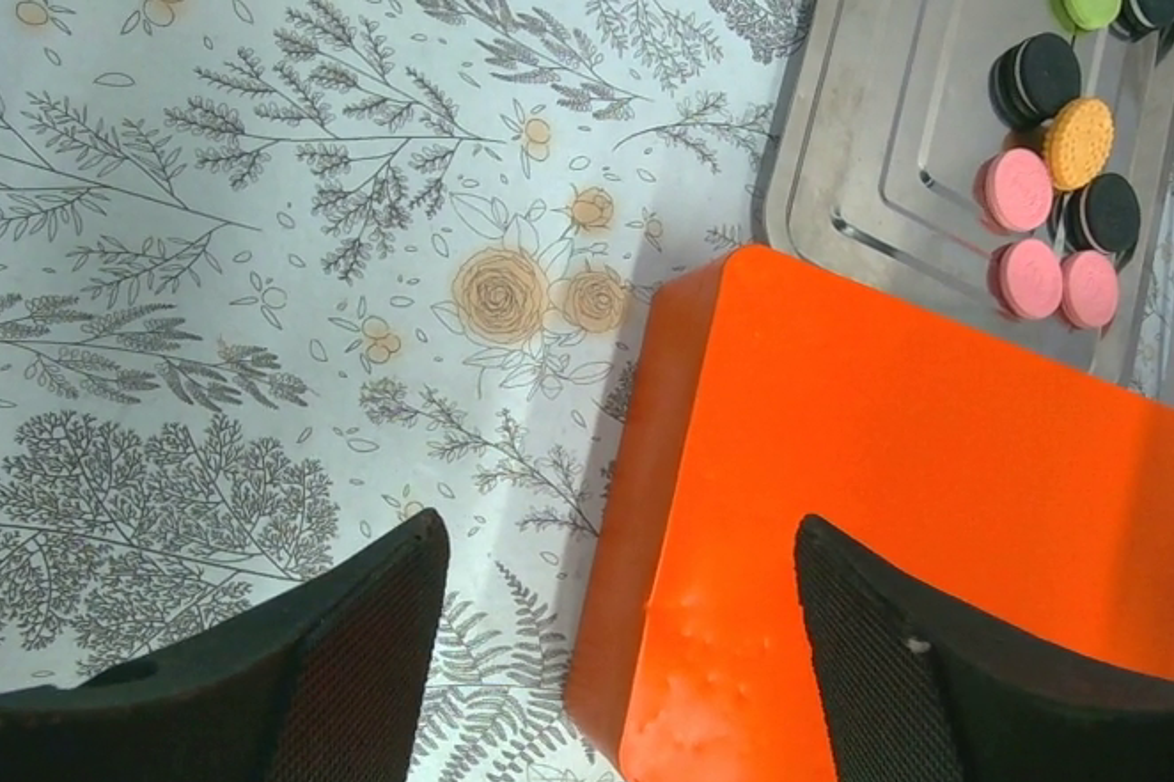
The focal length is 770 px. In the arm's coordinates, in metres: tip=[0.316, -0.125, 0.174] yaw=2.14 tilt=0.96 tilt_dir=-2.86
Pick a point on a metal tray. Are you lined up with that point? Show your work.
Metal tray: at (894, 132)
Going straight down, the gripper lands at: (467, 492)
Offset right in the image ≈ 0.215 m
Offset up in the image ≈ 0.183 m
Image right, in the arm's axes = (cos(yaw), sin(yaw)) = (cos(2.14), sin(2.14)) = (-0.539, 0.842)
Image up, in the arm's axes = (-sin(yaw), cos(yaw)) = (-0.842, -0.539)
Move = offset right × image right + offset up × image up = 0.215 × (-0.539, 0.842) + 0.183 × (-0.842, -0.539) = (-0.270, 0.082) m
Target = tip + move = (0.316, -0.125) + (-0.270, 0.082) = (0.046, -0.043) m
Distance to move = √((-0.270)² + 0.082²) = 0.282 m
Lined up (within 0.02 m)? 0.282 ≥ 0.02, so no
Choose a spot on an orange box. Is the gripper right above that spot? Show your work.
Orange box: at (1036, 488)
Going straight down, the gripper lands at: (467, 492)
Offset right in the image ≈ 0.231 m
Offset up in the image ≈ 0.002 m
Image right, in the arm's axes = (cos(yaw), sin(yaw)) = (cos(2.14), sin(2.14)) = (-0.539, 0.842)
Image up, in the arm's axes = (-sin(yaw), cos(yaw)) = (-0.842, -0.539)
Move = offset right × image right + offset up × image up = 0.231 × (-0.539, 0.842) + 0.002 × (-0.842, -0.539) = (-0.126, 0.193) m
Target = tip + move = (0.316, -0.125) + (-0.126, 0.193) = (0.190, 0.068) m
Distance to move = √((-0.126)² + 0.193²) = 0.230 m
Lined up (within 0.02 m)? 0.230 ≥ 0.02, so no
